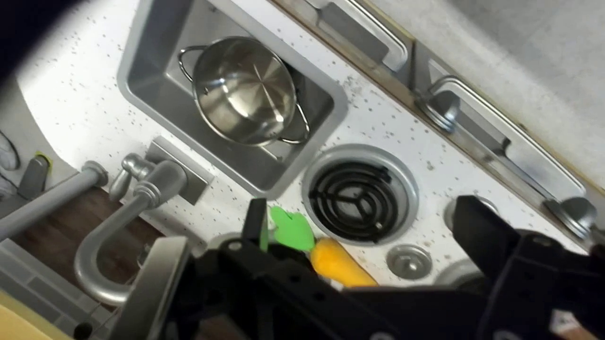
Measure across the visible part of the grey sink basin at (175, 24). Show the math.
True span ≈ 25.5 cm
Edges: (135, 17), (315, 153)
Span in pixels = √((315 - 135)² + (153 - 17)²) = 226 px
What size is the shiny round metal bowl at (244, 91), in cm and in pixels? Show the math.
True span ≈ 12.7 cm
Edges: (224, 38), (261, 145)
Span in pixels = √((261 - 224)² + (145 - 38)²) = 113 px
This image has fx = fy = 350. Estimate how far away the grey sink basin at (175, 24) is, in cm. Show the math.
Distance from the camera = focal length · true span / span in pixels = 350 · 25.5 / 226 = 39.5 cm
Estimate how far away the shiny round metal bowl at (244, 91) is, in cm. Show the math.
Distance from the camera = focal length · true span / span in pixels = 350 · 12.7 / 113 = 39.3 cm
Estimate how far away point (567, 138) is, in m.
0.815
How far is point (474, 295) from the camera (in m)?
0.094
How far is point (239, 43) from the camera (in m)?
0.382
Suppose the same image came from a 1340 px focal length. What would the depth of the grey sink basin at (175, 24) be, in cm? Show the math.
Distance from the camera = focal length · true span / span in pixels = 1340 · 25.5 / 226 = 151.2 cm
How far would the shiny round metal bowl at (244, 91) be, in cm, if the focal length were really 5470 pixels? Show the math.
Distance from the camera = focal length · true span / span in pixels = 5470 · 12.7 / 113 = 614.8 cm
